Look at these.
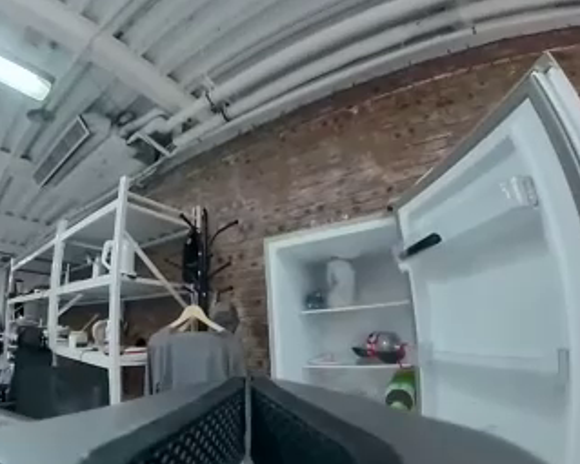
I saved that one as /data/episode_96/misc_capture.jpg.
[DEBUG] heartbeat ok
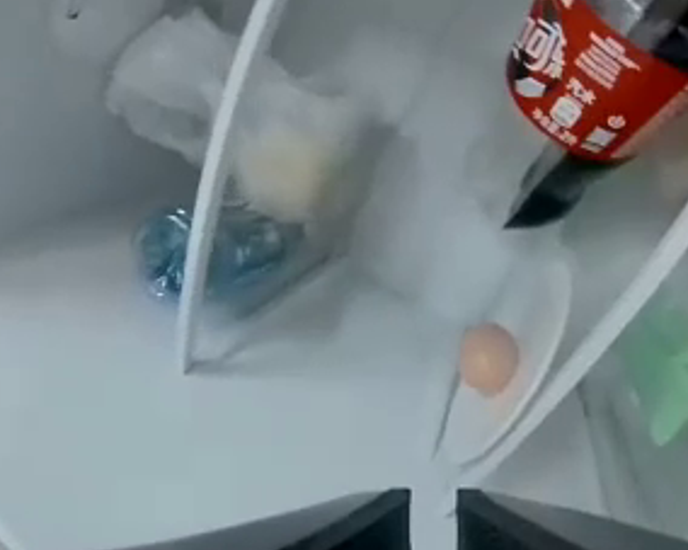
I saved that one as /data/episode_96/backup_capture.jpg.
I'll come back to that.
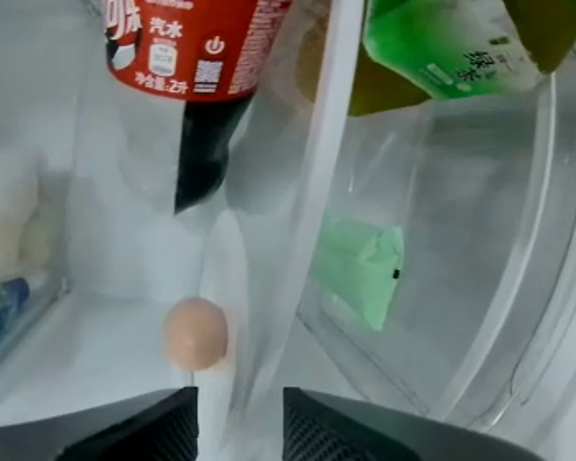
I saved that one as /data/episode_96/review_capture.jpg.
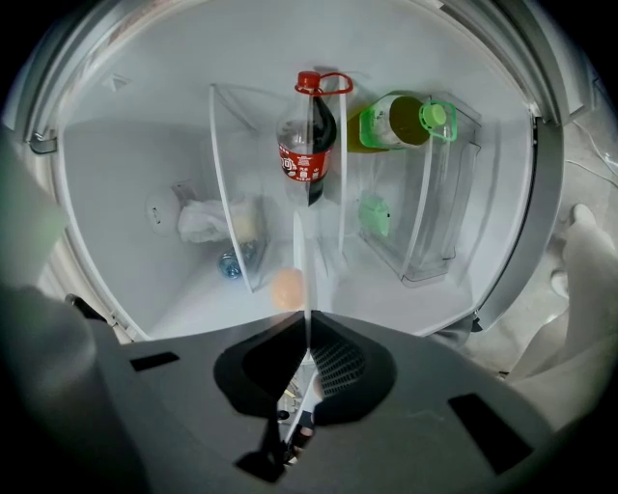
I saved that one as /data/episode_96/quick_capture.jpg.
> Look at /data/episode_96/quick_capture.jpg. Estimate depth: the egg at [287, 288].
0.14 meters
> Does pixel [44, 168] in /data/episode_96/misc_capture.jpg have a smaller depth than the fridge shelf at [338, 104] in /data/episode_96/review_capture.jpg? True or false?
false
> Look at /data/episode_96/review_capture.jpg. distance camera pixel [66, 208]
0.25 meters
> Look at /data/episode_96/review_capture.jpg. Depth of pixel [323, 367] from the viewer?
0.27 meters
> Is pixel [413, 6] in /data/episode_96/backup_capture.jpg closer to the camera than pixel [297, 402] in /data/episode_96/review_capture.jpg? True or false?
false
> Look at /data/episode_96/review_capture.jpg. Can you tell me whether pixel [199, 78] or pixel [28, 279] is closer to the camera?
pixel [199, 78]
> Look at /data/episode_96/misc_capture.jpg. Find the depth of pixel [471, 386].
0.42 meters
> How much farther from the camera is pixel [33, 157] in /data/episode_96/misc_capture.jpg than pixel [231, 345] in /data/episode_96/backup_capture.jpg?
1.75 meters
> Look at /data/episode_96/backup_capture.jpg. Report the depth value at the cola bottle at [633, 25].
0.11 meters
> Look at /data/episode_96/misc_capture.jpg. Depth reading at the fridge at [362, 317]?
1.15 meters
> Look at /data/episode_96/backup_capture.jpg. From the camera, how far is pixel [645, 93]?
0.12 meters
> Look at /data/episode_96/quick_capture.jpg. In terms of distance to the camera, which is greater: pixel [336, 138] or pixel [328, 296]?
pixel [328, 296]
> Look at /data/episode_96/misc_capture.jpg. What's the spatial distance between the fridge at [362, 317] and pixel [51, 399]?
1.74 meters
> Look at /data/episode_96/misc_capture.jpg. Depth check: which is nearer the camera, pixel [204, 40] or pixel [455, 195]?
pixel [455, 195]
